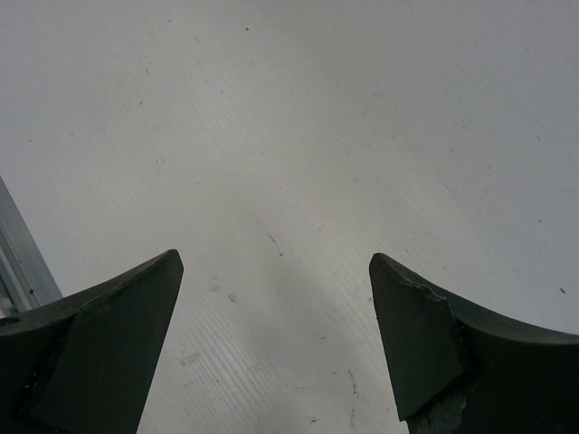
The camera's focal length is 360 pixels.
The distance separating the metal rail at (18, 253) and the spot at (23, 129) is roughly 11.3 centimeters.
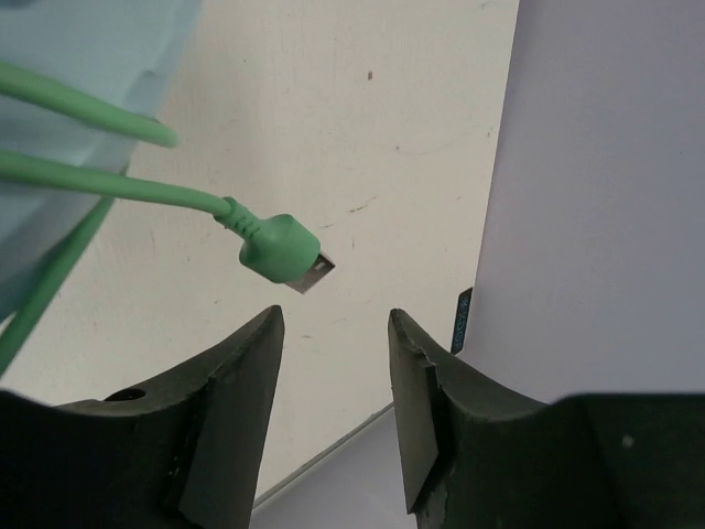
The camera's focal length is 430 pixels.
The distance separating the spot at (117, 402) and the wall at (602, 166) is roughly 49.5 centimeters.
